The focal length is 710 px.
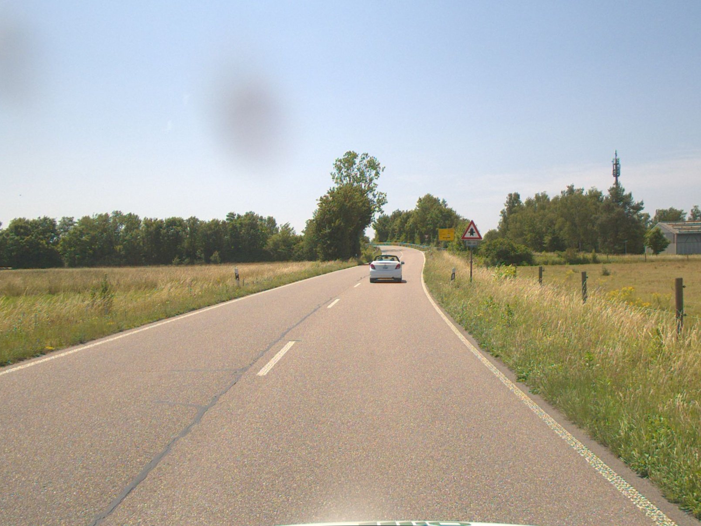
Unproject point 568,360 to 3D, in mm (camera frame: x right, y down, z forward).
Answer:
(2581, 1105, 8309)

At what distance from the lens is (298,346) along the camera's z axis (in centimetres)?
1214

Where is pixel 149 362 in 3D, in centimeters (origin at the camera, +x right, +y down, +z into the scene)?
(-289, 137, 1030)

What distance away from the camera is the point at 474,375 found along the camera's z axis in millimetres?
9349

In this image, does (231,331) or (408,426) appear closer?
(408,426)

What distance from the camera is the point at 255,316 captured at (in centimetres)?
1801

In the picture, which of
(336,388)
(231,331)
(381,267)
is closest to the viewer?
(336,388)

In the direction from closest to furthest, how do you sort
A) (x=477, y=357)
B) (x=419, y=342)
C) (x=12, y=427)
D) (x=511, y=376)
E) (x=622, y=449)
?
1. (x=622, y=449)
2. (x=12, y=427)
3. (x=511, y=376)
4. (x=477, y=357)
5. (x=419, y=342)

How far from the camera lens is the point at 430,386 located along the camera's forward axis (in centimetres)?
846

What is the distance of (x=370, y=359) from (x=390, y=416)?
3.78 metres

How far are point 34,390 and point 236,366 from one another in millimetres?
2705

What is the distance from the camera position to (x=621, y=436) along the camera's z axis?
5747 millimetres

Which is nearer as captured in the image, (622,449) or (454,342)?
(622,449)

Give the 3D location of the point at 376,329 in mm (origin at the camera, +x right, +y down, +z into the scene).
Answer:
(556, 1347, 15047)

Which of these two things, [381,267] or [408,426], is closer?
[408,426]

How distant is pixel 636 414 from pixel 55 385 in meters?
6.38

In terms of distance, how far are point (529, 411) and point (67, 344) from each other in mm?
8242

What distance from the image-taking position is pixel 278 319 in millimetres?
17284

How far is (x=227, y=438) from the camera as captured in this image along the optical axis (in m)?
6.06

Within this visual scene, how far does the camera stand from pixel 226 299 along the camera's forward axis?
23.6 metres

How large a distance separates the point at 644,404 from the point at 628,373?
79.5 inches

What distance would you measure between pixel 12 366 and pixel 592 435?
7720mm

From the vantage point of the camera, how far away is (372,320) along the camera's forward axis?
1692cm
